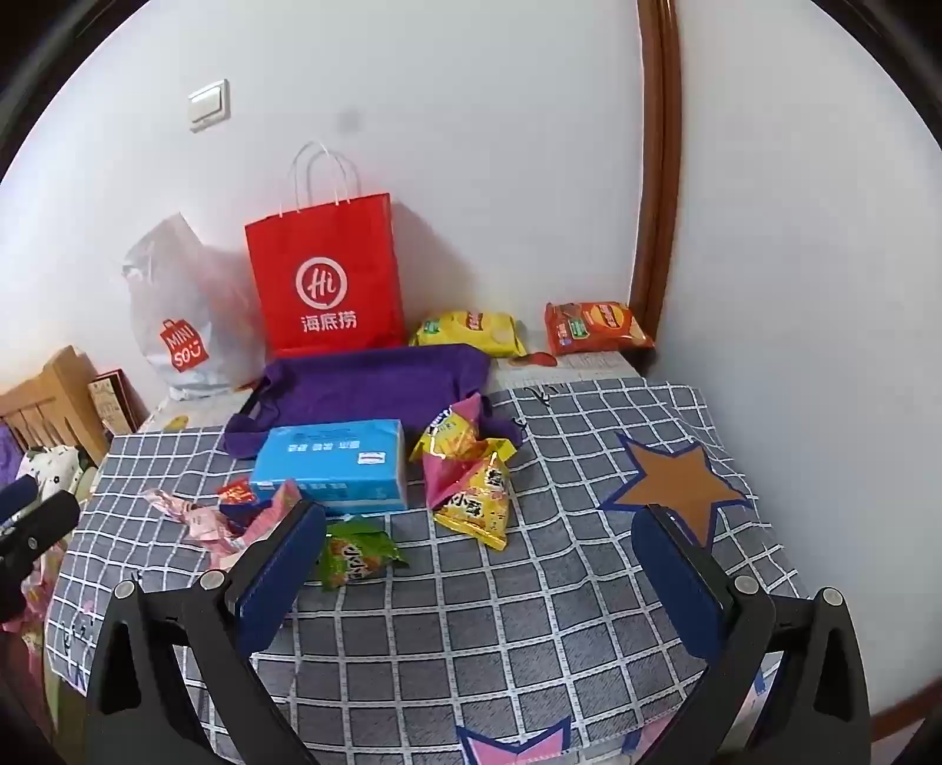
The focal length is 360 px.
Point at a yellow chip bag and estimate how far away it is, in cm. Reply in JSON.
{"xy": [492, 333], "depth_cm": 59.4}
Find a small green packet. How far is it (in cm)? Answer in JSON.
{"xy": [358, 548], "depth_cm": 25.8}
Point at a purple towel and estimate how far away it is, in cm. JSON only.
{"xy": [407, 386], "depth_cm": 52.4}
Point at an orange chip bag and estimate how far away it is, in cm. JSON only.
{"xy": [577, 328], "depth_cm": 61.1}
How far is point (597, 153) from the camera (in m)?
0.51
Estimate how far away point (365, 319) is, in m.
0.53
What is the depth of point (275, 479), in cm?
30.0
